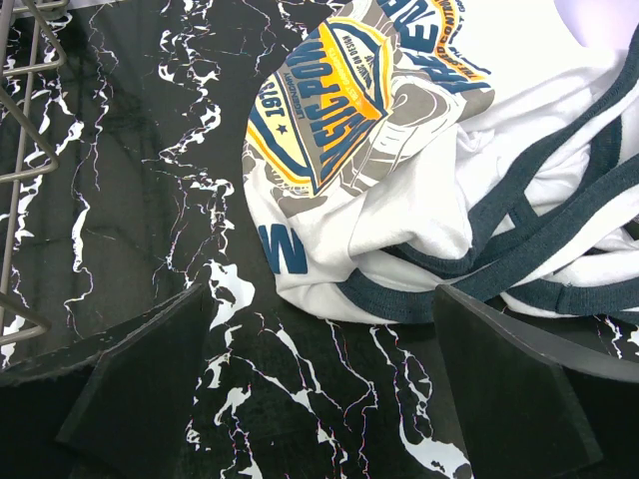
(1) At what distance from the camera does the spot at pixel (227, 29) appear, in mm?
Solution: 367 mm
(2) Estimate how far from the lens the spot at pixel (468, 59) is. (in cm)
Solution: 25.2 cm
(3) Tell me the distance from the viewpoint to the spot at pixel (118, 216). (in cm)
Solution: 26.0 cm
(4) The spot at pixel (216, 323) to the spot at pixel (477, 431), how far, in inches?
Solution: 6.0 in
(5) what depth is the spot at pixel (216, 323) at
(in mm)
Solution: 220 mm
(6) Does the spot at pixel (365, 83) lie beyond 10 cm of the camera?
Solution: yes
